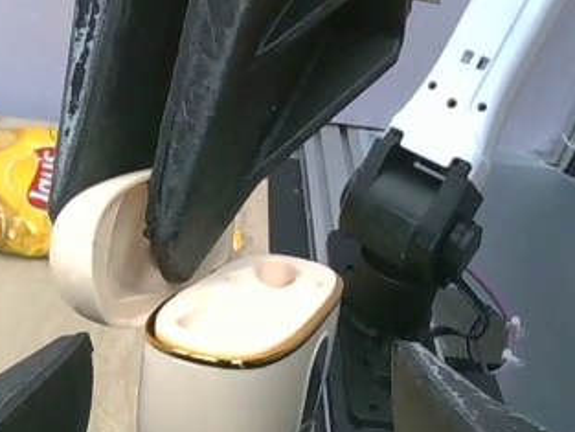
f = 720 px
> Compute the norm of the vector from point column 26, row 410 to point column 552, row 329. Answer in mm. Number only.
532
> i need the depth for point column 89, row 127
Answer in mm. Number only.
115
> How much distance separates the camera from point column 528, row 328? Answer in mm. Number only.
566
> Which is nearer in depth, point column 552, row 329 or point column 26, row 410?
point column 26, row 410
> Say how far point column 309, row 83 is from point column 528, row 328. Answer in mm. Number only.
471
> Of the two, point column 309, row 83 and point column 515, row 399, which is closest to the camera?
point column 309, row 83
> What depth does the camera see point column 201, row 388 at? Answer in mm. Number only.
95
